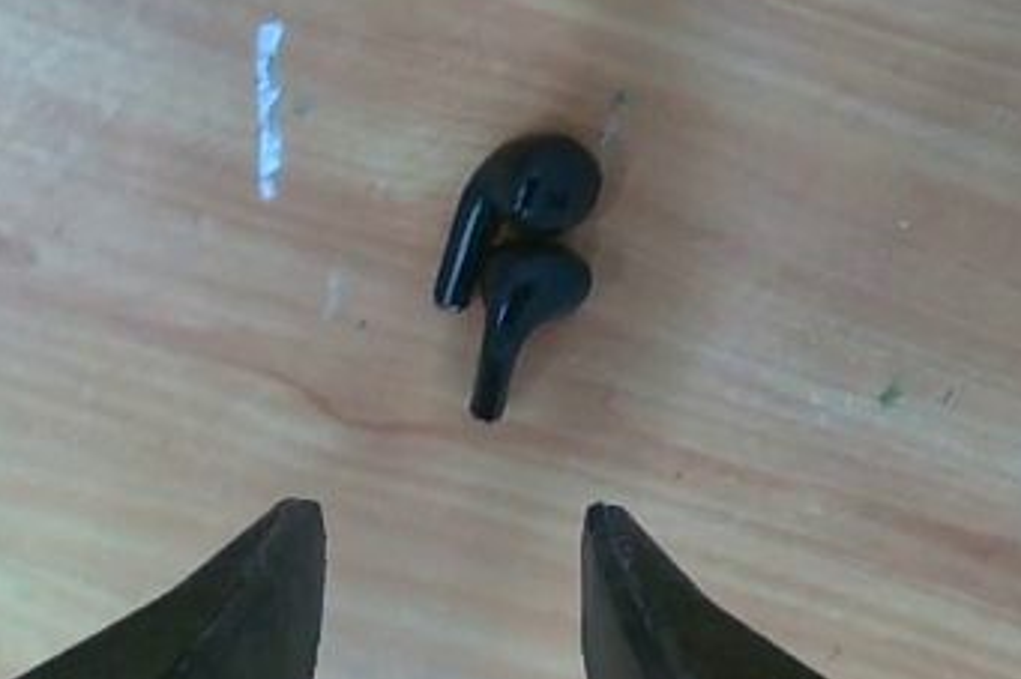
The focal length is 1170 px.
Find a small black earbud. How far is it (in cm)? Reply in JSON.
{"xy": [540, 183], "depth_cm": 16.6}
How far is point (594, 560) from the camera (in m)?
0.13
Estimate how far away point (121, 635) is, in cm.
10.0
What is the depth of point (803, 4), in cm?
16.3
